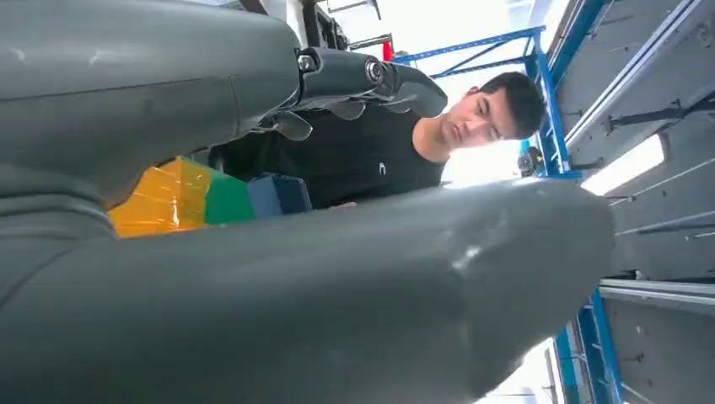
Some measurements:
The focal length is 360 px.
**What's the depth to the person at 405,147, in mm?**
Approximately 1101 millimeters.

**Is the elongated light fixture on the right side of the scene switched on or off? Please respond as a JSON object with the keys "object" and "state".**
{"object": "light fixture", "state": "on"}

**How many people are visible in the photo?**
One person

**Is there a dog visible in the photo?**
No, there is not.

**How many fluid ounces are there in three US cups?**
There are 24 US fluid ounces in three US cups.

